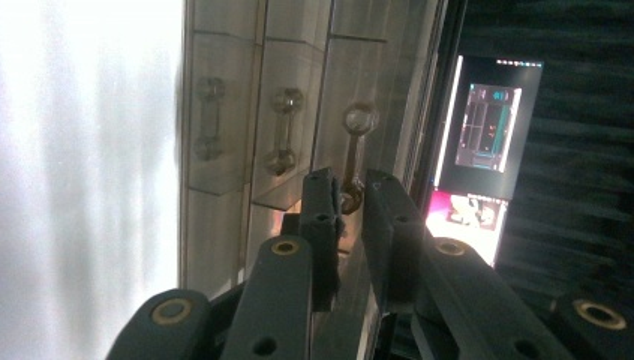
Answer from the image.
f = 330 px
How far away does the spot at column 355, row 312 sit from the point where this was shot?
Its depth is about 5 inches.
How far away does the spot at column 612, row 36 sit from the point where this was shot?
Its depth is about 66 inches.
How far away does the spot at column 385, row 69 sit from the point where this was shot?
Its depth is about 4 inches.
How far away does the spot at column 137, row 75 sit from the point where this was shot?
Its depth is about 5 inches.
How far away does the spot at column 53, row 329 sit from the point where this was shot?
Its depth is about 4 inches.
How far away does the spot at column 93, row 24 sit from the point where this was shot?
Its depth is about 4 inches.
